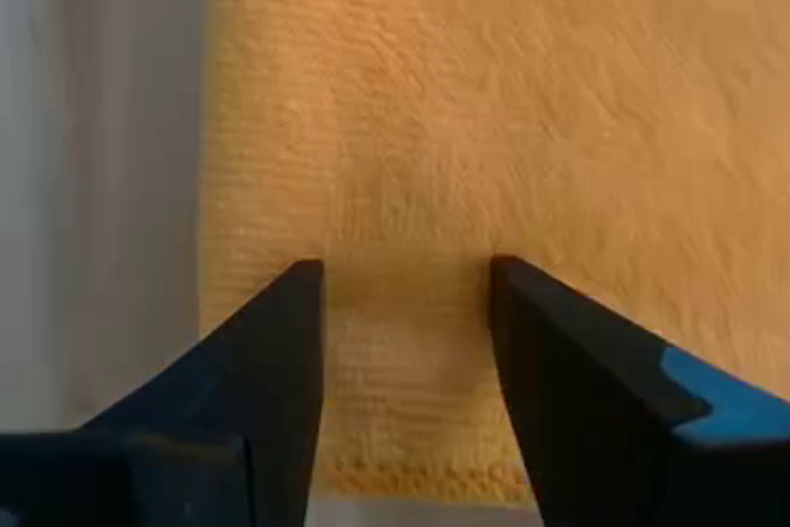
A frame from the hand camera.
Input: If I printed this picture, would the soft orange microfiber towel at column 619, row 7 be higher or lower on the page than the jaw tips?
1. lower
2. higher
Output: 2. higher
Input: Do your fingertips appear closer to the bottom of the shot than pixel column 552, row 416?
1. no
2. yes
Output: 1. no
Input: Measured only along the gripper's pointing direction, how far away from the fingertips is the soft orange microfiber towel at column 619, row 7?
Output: 1.9cm
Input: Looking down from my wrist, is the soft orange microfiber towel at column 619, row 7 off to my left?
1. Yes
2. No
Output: 2. No
